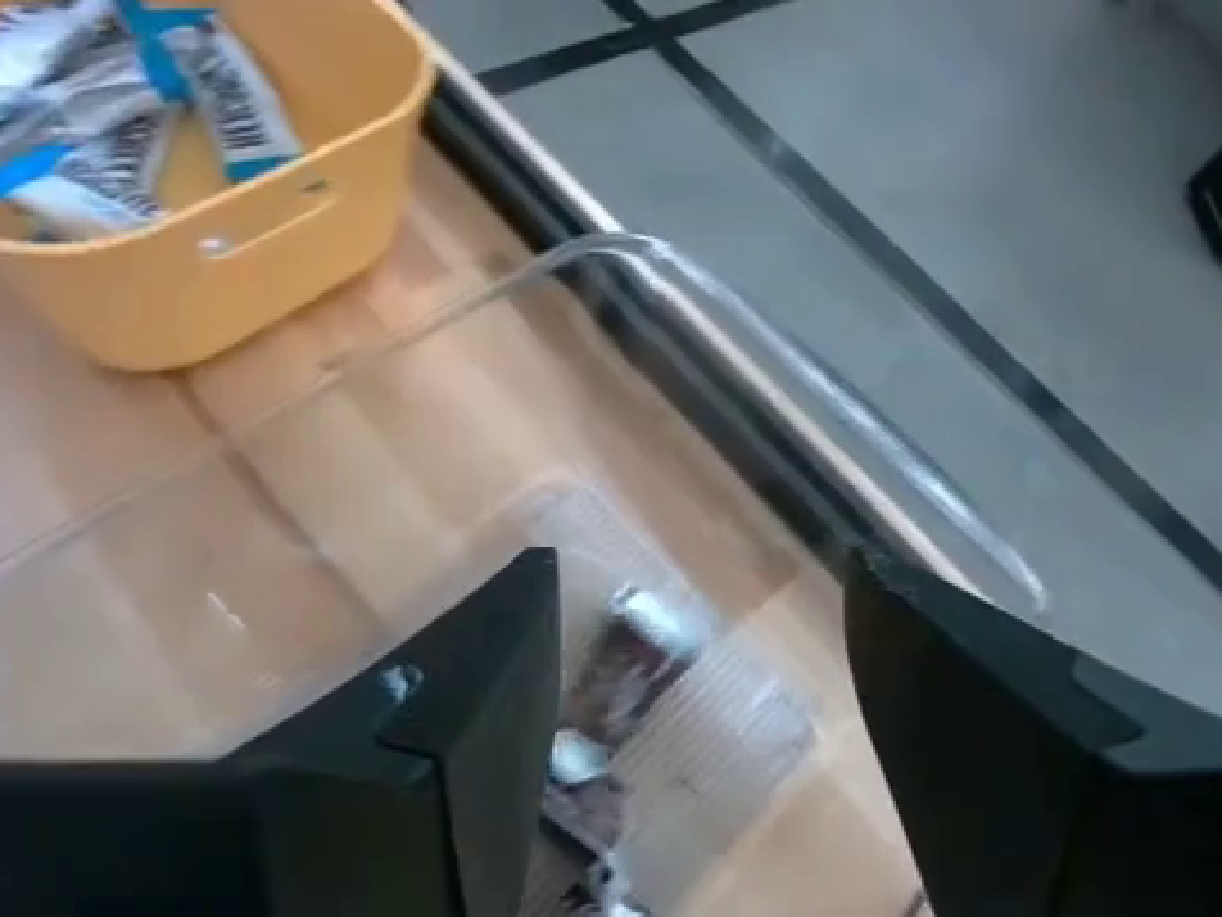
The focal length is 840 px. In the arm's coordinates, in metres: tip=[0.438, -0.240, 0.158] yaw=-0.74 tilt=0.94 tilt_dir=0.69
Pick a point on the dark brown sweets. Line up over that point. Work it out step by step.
Dark brown sweets: at (612, 699)
Spot straight below the gripper: (593, 794)
Gap right in the picture ≈ 0.006 m
Gap up in the picture ≈ 0.028 m
Picture right, in the arm's axes = (cos(yaw), sin(yaw)) = (cos(-0.74), sin(-0.74)) = (0.738, -0.674)
Picture up, in the arm's axes = (-sin(yaw), cos(yaw)) = (0.674, 0.738)
Move = gap right × picture right + gap up × picture up = 0.006 × (0.738, -0.674) + 0.028 × (0.674, 0.738) = (0.023, 0.017) m
New position = tip + move = (0.438, -0.240) + (0.023, 0.017) = (0.461, -0.223) m
Distance to move = √(0.023² + 0.017²) = 0.029 m
Lined up to begin with (within 0.02 m)? 0.029 ≥ 0.02, so no
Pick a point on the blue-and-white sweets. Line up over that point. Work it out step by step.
Blue-and-white sweets: at (73, 109)
Spot straight below the gripper: (593, 794)
Gap right in the picture ≈ -0.196 m
Gap up in the picture ≈ 0.216 m
Picture right, in the arm's axes = (cos(yaw), sin(yaw)) = (cos(-0.74), sin(-0.74)) = (0.738, -0.674)
Picture up, in the arm's axes = (-sin(yaw), cos(yaw)) = (0.674, 0.738)
Move = gap right × picture right + gap up × picture up = -0.196 × (0.738, -0.674) + 0.216 × (0.674, 0.738) = (0.001, 0.292) m
New position = tip + move = (0.438, -0.240) + (0.001, 0.292) = (0.439, 0.052) m
Distance to move = √(0.001² + 0.292²) = 0.292 m
Lined up to begin with (within 0.02 m)? 0.292 ≥ 0.02, so no
